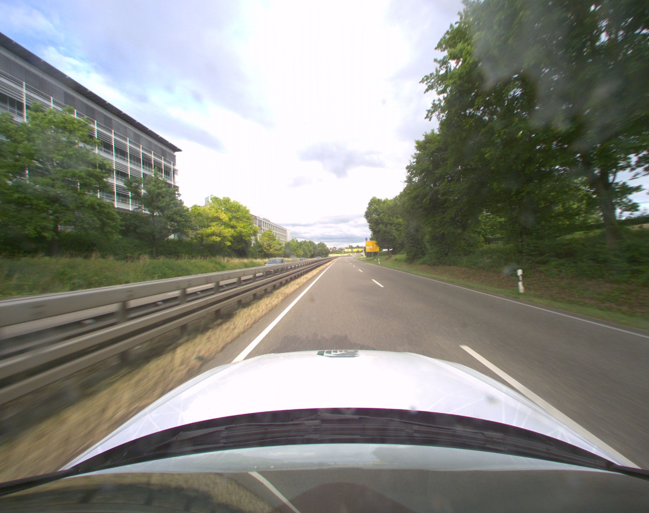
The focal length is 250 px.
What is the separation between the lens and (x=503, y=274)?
15.5 meters

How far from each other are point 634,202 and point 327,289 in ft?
42.8

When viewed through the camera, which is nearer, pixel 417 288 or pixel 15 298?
pixel 15 298

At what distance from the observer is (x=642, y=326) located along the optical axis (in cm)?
504

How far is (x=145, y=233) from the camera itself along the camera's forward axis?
34677 millimetres

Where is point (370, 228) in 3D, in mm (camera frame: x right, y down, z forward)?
(10222, -5993, 54682)

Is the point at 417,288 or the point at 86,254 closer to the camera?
the point at 417,288

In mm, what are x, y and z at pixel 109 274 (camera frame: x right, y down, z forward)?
(-14063, 1166, 17228)

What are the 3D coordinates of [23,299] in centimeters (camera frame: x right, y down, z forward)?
(-294, 42, 261)

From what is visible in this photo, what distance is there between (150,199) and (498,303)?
34.1 m

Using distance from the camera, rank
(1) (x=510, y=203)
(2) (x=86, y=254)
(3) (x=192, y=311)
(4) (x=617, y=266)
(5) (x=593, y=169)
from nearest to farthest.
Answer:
(3) (x=192, y=311)
(5) (x=593, y=169)
(4) (x=617, y=266)
(1) (x=510, y=203)
(2) (x=86, y=254)

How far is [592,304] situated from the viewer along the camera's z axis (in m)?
8.43

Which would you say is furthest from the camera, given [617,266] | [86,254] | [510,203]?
[86,254]

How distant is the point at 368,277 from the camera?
17.6 meters

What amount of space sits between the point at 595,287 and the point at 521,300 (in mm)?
4490

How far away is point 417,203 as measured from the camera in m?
28.5

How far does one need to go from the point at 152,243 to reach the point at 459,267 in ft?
123

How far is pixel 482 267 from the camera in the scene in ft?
59.1

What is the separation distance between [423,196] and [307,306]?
61.8ft

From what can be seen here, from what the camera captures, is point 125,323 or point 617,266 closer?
point 125,323

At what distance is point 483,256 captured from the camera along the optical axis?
19.3 meters

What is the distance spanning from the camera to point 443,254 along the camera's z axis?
24.9m

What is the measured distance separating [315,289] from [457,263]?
1612 cm
